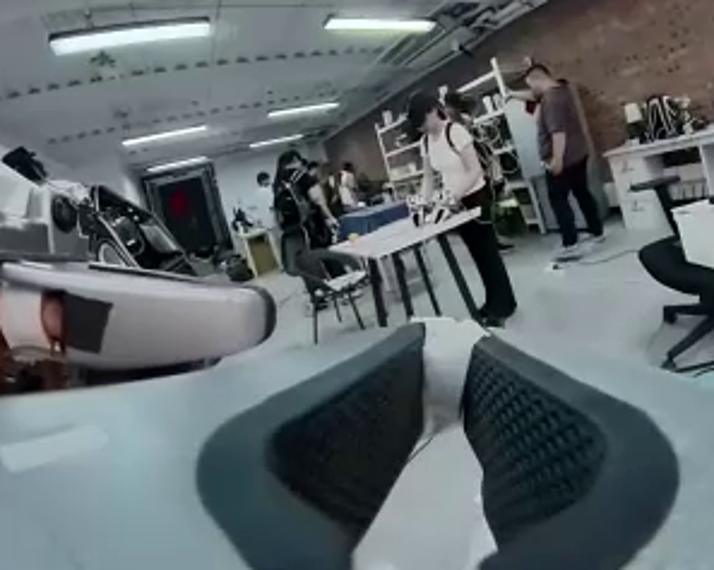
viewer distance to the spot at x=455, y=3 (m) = 3.03
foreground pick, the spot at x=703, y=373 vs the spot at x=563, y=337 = spot at x=703, y=373
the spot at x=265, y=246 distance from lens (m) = 6.05
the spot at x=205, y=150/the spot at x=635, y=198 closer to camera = spot at x=635, y=198
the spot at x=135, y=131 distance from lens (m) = 4.86
